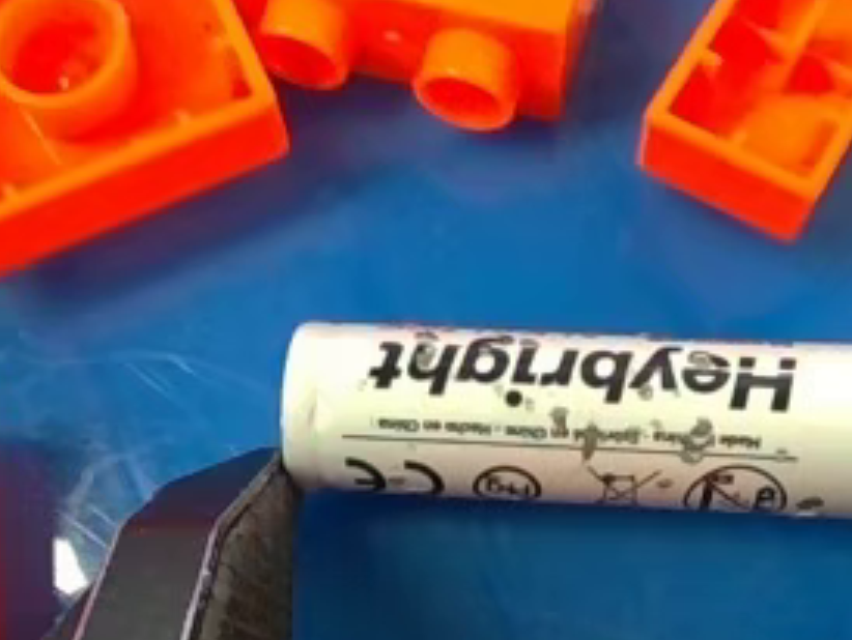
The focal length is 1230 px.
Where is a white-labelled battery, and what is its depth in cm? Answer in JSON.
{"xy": [595, 420], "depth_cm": 9.9}
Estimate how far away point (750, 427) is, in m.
0.10
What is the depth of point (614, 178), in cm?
11.7
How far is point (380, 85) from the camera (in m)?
0.12
